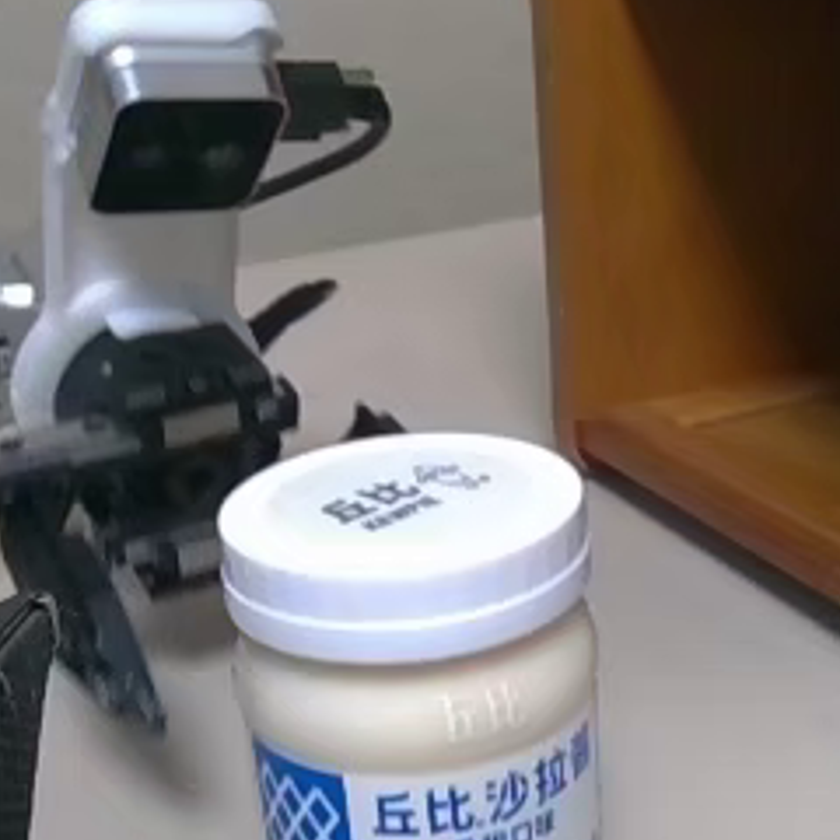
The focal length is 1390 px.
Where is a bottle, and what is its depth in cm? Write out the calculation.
Pixel: (414, 666)
Edge pixels: (258, 770), (596, 748)
Span in pixels = sqrt((596 - 258)**2 + (770 - 748)**2) = 339 px
Physical span ~ 5.4 cm
Depth = focal length * physical span / span in pixels = 1390 * 5.4 / 339 = 22.1 cm
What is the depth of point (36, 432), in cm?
33.2
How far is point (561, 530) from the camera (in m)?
0.208
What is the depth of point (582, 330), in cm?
43.0
